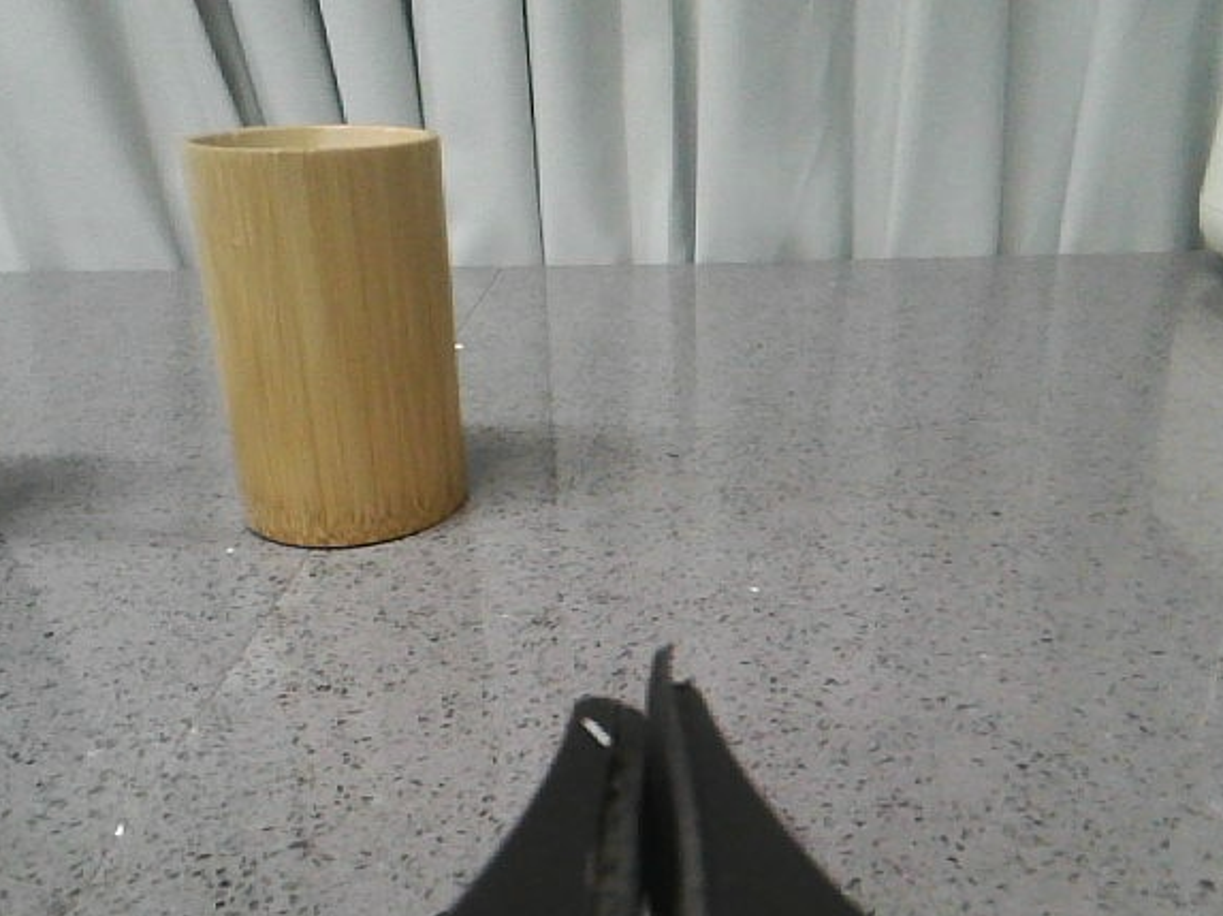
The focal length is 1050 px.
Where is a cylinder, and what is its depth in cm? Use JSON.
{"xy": [321, 220], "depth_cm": 31.5}
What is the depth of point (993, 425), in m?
0.45
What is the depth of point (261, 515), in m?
0.36
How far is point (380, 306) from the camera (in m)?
0.33
